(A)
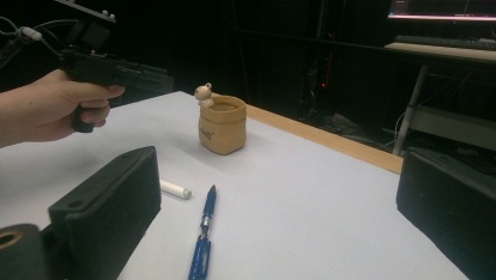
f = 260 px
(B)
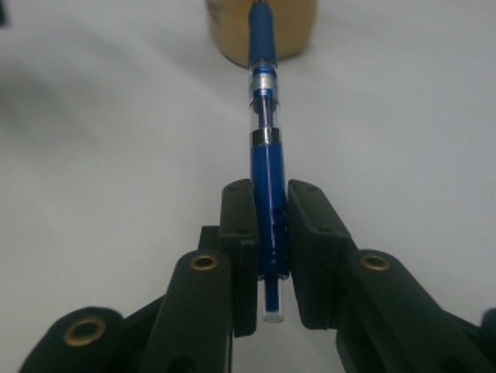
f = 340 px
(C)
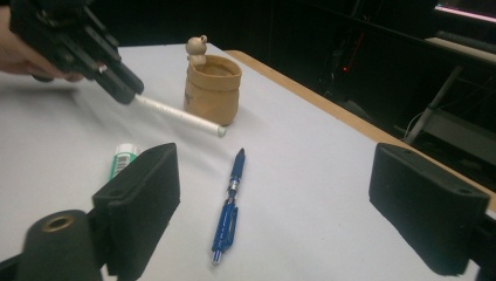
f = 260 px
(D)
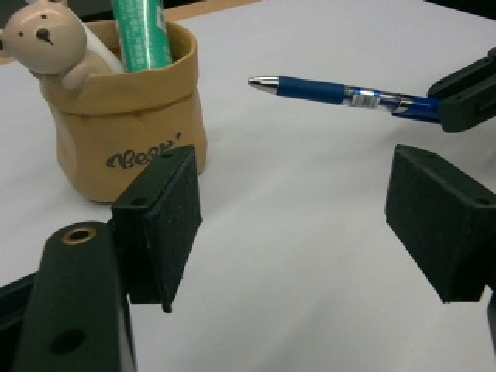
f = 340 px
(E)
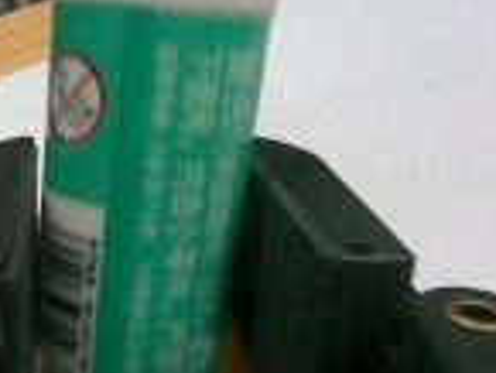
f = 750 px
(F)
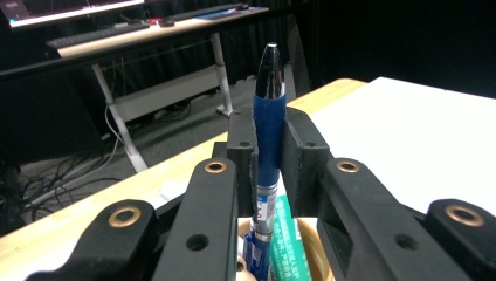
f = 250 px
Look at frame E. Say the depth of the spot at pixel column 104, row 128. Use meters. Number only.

0.075

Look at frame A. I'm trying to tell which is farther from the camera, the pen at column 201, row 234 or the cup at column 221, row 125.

cup

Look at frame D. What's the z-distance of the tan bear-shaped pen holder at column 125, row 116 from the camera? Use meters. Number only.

0.161

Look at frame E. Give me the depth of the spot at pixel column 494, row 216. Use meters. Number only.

0.259

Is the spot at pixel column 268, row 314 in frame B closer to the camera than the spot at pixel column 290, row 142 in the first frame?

yes

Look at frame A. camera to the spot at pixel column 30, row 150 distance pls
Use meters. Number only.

0.425

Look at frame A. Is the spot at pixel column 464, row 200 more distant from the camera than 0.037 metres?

yes

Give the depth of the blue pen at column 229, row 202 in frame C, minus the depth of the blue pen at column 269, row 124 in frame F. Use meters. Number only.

0.142

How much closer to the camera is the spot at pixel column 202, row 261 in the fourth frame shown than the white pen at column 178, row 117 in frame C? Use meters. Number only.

0.112

